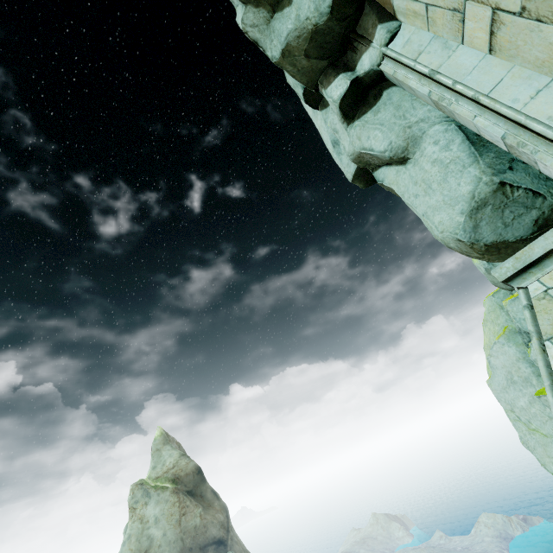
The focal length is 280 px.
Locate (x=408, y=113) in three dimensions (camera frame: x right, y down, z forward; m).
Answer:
(2.51, -3.11, 5.28)

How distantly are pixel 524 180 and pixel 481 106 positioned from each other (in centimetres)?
151

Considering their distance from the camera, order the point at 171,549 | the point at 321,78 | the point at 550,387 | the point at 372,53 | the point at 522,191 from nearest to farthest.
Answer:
1. the point at 550,387
2. the point at 522,191
3. the point at 372,53
4. the point at 321,78
5. the point at 171,549

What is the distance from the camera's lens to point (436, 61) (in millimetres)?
4113

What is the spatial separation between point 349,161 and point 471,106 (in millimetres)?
3974

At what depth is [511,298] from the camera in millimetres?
8711

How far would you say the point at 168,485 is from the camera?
3538 cm

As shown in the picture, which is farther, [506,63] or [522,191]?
[522,191]

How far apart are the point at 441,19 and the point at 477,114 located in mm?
1537

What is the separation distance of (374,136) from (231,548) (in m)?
44.2

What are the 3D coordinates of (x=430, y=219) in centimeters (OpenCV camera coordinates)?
(297, -109, 532)

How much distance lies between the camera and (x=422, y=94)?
14.9 feet

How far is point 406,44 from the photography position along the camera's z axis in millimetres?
4551

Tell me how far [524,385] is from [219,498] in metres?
41.1

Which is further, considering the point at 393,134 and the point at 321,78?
the point at 321,78

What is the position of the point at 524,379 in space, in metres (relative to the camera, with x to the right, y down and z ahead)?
(7.85, 3.26, 8.73)

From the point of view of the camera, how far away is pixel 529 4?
9.29 feet

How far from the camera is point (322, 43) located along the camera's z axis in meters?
5.75

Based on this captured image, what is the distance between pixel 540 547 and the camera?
47.8m

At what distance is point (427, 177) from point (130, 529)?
45103mm

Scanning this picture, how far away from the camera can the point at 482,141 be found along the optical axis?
456 centimetres

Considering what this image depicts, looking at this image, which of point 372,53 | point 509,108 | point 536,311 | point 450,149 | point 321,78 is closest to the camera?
point 536,311

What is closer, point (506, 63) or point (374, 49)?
point (506, 63)
